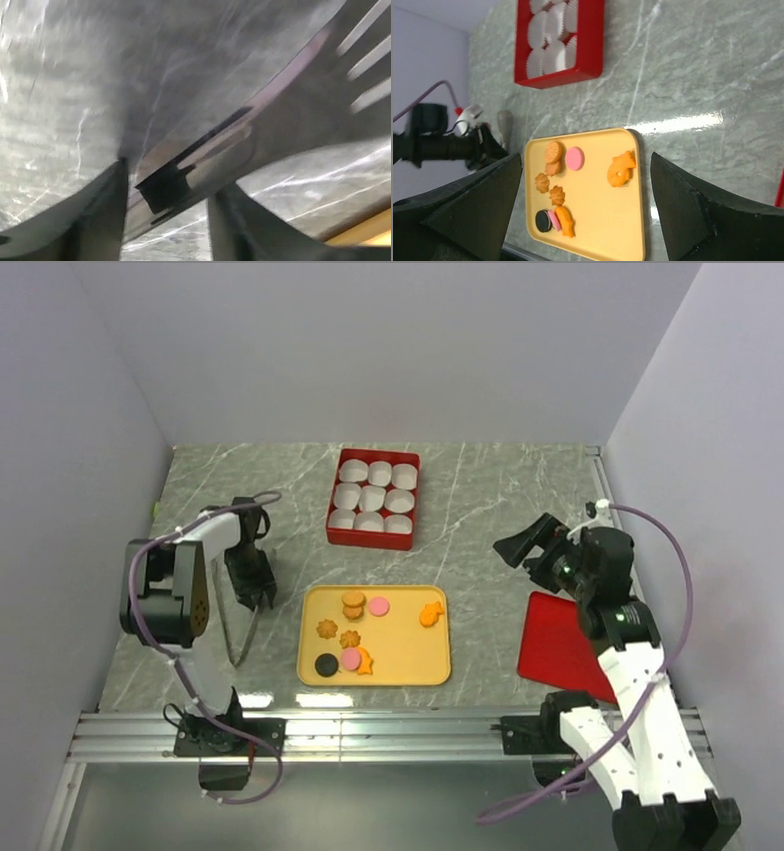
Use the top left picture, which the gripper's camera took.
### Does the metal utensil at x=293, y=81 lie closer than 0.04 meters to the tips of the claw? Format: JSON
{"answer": false}

